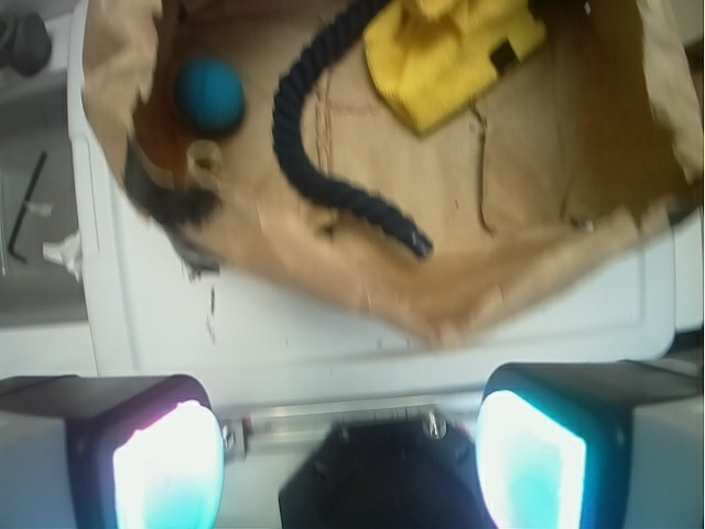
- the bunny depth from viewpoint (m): bunny not found
